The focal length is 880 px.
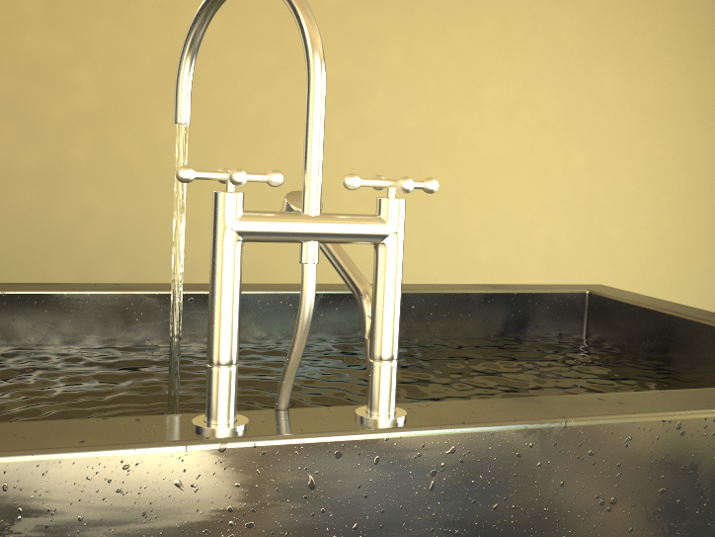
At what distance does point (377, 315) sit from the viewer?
0.89 metres

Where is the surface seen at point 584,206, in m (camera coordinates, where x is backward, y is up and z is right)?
(-4.72, 0.34, 1.24)

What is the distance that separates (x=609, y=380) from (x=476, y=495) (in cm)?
78

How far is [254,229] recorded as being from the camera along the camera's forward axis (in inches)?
32.8

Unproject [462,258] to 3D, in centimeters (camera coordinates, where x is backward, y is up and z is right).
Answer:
(-454, 5, 55)

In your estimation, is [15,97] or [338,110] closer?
[15,97]

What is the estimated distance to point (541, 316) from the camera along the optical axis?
2.01 meters

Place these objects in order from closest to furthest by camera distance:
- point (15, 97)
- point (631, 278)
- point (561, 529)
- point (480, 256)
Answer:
point (561, 529) → point (15, 97) → point (480, 256) → point (631, 278)

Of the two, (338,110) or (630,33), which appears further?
(630,33)

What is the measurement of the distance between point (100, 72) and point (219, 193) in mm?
3355

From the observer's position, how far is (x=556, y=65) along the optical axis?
457 centimetres

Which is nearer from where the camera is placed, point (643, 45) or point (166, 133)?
point (166, 133)

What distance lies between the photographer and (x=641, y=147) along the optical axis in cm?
479

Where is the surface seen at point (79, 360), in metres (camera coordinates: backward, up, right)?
(-1.62, -0.16, -0.50)

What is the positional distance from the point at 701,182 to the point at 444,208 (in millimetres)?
1615

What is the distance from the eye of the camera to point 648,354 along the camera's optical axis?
181 centimetres

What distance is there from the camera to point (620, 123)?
4.73 m

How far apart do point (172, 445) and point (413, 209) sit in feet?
12.1

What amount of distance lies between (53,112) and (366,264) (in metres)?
1.60

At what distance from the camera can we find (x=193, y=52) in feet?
3.31

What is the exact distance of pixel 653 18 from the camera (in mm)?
4715

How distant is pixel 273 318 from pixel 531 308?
1.97 ft

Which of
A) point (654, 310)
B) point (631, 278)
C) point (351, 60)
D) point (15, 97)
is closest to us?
point (654, 310)
